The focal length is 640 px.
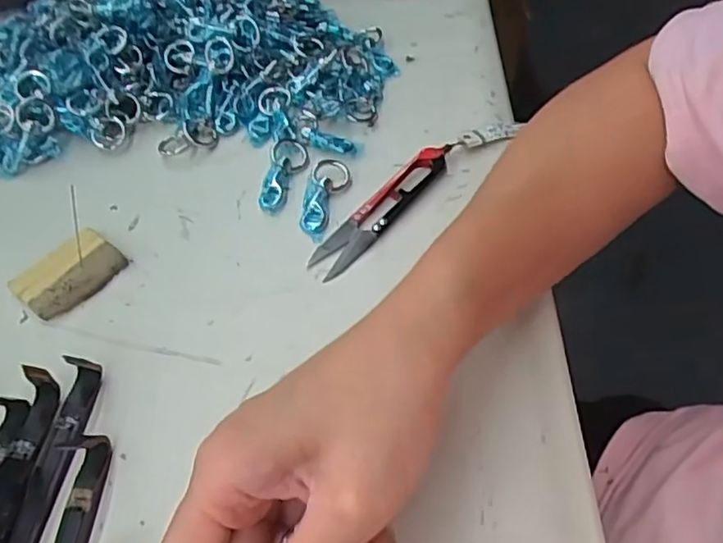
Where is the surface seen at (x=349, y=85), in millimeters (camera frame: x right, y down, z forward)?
(-8, -125, 431)

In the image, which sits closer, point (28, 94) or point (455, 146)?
point (455, 146)

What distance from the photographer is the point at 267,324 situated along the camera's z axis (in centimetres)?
32.5

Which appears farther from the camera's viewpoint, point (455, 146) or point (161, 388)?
point (455, 146)

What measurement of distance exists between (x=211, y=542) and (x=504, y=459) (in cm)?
12.5

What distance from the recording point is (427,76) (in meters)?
0.44

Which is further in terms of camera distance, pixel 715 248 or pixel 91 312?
pixel 715 248

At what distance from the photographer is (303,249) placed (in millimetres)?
354

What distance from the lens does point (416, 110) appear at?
413 mm

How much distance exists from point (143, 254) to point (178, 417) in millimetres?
107

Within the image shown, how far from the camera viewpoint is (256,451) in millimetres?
206

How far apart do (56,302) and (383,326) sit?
0.20 meters

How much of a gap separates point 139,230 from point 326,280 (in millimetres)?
119

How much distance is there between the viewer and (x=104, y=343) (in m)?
0.33

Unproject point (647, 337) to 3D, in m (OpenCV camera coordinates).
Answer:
(0.196, 0.045, 0.437)

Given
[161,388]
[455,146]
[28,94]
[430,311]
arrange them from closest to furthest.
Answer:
[430,311] < [161,388] < [455,146] < [28,94]

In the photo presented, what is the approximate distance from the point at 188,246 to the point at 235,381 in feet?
0.31

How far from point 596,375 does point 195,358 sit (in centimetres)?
28.9

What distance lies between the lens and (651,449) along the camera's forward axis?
38.0cm

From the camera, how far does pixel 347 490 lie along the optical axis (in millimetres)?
196

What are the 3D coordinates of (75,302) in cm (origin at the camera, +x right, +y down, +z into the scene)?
(-15.3, 1.6, 34.0)

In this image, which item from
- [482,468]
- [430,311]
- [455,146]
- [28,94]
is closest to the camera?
[430,311]

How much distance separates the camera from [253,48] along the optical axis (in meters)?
0.43
